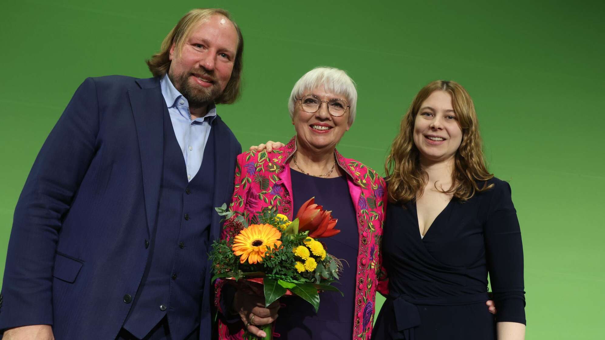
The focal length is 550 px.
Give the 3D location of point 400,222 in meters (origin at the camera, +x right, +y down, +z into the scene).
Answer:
(0.36, 0.19, 2.04)

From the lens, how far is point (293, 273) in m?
1.51

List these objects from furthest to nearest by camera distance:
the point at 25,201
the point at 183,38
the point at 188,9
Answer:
the point at 188,9, the point at 183,38, the point at 25,201

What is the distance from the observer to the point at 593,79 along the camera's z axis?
362 centimetres

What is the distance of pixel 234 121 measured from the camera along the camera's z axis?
10.4 ft

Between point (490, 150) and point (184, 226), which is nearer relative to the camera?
point (184, 226)

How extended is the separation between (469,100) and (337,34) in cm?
145

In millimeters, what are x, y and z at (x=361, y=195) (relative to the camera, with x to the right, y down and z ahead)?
(221, 95, 2066)

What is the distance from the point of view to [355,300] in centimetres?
193

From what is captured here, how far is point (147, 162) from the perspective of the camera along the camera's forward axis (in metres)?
1.67

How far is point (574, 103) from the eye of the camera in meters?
3.60

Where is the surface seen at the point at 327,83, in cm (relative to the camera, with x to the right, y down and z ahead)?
(9, -33, 208)

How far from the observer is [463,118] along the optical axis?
2.04 metres

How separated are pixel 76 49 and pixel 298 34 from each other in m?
1.24

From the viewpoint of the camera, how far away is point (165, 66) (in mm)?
1967

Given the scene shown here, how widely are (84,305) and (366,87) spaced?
227 centimetres

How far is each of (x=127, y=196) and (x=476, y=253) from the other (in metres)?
1.19

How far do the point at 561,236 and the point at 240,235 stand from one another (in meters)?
2.61

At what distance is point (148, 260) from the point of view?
1.65 m

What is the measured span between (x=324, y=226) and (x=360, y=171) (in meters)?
0.62

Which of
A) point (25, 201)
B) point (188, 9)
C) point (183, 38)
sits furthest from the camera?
point (188, 9)

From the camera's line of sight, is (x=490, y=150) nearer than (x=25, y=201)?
No

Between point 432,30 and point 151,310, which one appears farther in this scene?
point 432,30
